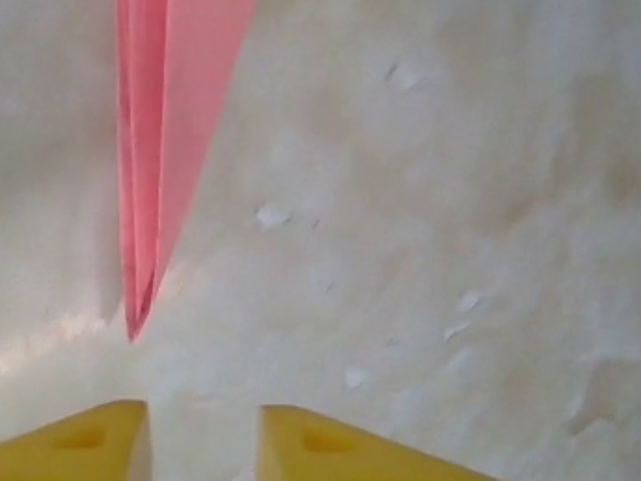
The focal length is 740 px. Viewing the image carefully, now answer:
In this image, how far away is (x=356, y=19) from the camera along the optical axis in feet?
0.560

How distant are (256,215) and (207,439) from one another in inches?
2.06

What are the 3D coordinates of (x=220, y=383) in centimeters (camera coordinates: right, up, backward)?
(-2.3, -3.2, -16.8)

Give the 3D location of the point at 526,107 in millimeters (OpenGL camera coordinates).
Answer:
(59, 39, -223)

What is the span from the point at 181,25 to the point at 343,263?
0.075 metres

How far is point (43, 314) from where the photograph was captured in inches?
5.29

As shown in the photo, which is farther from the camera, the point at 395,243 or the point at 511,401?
the point at 511,401

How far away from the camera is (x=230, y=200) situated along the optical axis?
15.8 centimetres

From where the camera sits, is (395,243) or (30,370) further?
(395,243)

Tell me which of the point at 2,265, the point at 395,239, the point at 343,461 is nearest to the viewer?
the point at 343,461

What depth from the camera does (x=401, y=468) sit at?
0.077 metres

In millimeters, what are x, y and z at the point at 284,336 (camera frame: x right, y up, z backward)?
(-9, -23, -178)

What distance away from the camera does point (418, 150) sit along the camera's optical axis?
0.642 ft

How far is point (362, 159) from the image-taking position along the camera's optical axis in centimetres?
18.2

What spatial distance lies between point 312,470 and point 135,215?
8.1 centimetres

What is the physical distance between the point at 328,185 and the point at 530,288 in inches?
3.84

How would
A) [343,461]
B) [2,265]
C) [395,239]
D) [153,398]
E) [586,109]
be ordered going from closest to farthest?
1. [343,461]
2. [2,265]
3. [153,398]
4. [395,239]
5. [586,109]

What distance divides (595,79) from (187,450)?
171mm

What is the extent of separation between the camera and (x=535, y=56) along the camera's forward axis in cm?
22.1

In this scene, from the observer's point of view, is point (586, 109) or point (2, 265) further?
point (586, 109)

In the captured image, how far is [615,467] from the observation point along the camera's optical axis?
318 mm

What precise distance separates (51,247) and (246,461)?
77 mm

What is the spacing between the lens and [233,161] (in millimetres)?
156
